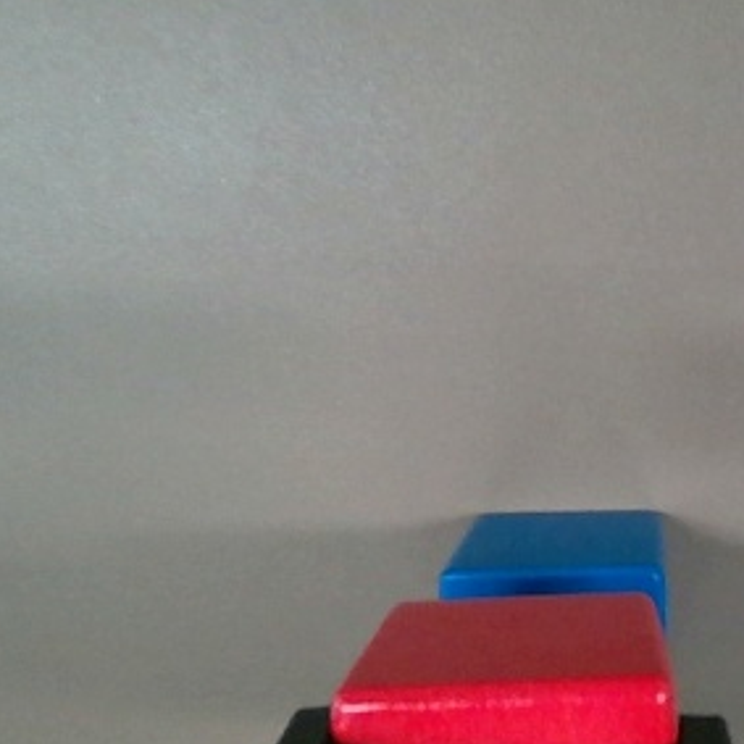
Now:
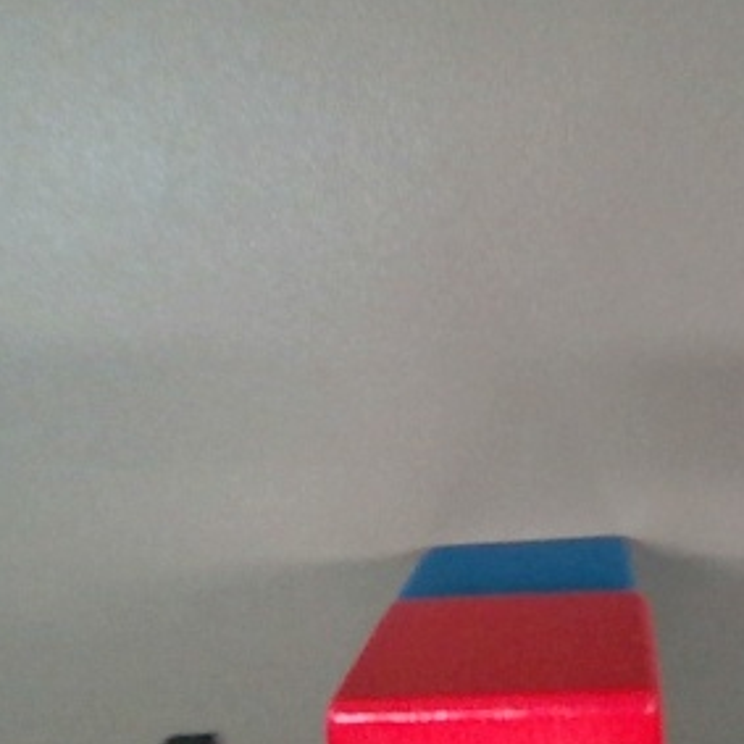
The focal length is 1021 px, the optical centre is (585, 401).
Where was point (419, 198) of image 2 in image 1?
[482, 194]
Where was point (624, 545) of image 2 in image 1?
[658, 520]
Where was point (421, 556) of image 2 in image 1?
[473, 522]
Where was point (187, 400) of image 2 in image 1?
[266, 372]
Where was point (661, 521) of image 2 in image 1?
[693, 499]
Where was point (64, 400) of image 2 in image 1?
[156, 368]
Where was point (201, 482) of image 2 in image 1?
[276, 446]
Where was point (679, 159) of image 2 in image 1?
[723, 165]
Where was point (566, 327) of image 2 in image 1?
[612, 317]
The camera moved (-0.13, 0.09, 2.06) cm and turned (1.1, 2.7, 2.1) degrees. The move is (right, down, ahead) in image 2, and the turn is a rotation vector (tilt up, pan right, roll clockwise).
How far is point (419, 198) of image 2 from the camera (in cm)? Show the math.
Same point in image 1: (482, 194)
Lens distortion: small
With the camera's turn undone = (482, 194) rotated by (-1.1, -2.7, -2.1) degrees = (426, 218)
Shift in y = 218 - 198 = 20 px
Pixels from centre = 218 - 401 = -183 px
Depth = (focal length * move down - pixels from centre * move ahead) / shift = (1021 * 0.09 - (-183) * 2.06) / 20 = (91.89 - (-376.98)) / 20 = 468.87 / 20 = 23.4 cm
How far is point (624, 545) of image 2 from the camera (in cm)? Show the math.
Same point in image 1: (658, 520)
Lens distortion: small
With the camera's turn undone = (658, 520) rotated by (-1.1, -2.7, -2.1) degrees = (615, 538)
Shift in x = 615 - 624 = -9 px, too small to triangulate
Depth ≈ 23.3 cm
